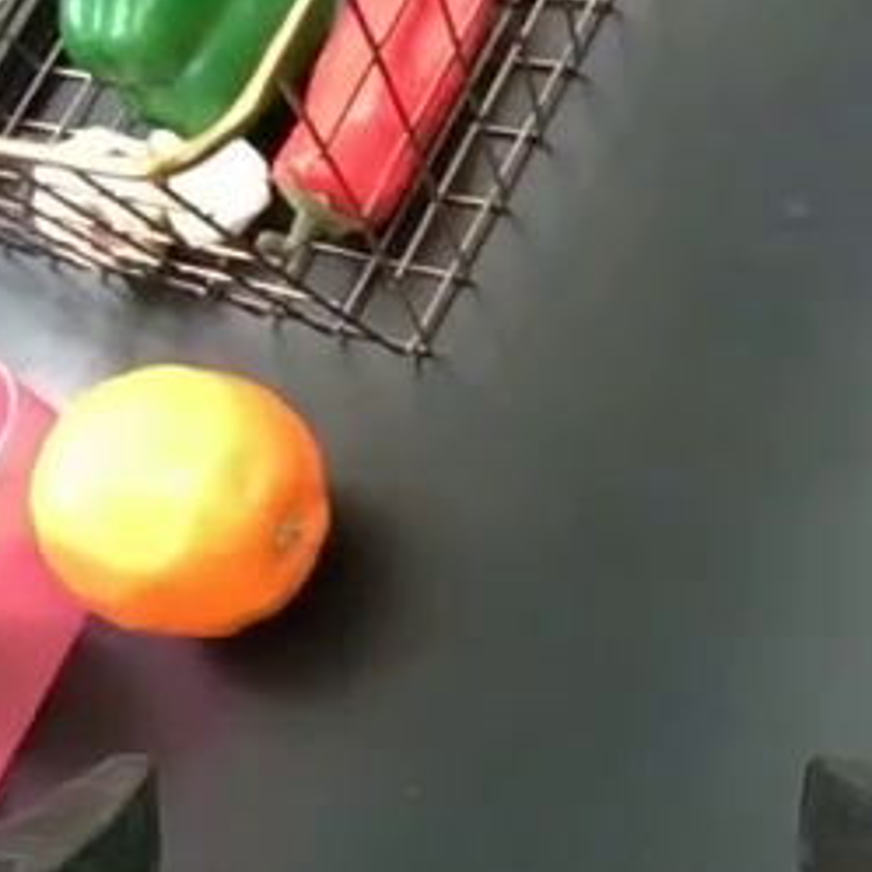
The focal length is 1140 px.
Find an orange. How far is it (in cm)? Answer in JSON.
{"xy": [176, 495], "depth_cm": 27.1}
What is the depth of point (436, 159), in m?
0.355
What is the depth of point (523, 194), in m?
0.338
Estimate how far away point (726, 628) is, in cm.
26.8
